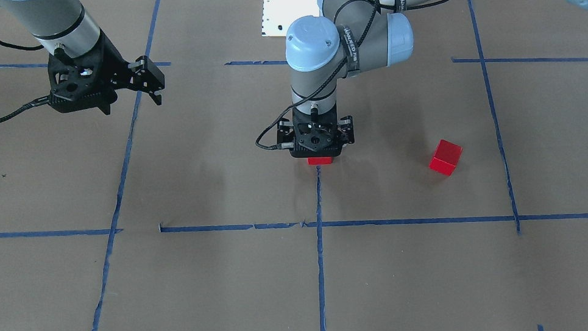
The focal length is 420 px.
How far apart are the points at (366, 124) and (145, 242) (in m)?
0.510
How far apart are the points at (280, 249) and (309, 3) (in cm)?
59.7
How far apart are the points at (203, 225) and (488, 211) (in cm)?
57.3
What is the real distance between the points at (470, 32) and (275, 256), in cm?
72.7
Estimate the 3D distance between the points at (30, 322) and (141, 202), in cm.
27.1
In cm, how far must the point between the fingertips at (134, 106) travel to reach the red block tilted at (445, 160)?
59.4
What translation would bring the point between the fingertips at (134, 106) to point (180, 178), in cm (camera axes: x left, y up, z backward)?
-4.0, -13.1, -10.6
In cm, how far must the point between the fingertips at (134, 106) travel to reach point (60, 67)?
17.5
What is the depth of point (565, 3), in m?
1.113
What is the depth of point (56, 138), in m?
0.886
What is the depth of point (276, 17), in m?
1.031
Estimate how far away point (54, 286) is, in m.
0.767
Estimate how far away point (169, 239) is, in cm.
81.1
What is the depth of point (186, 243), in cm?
81.2
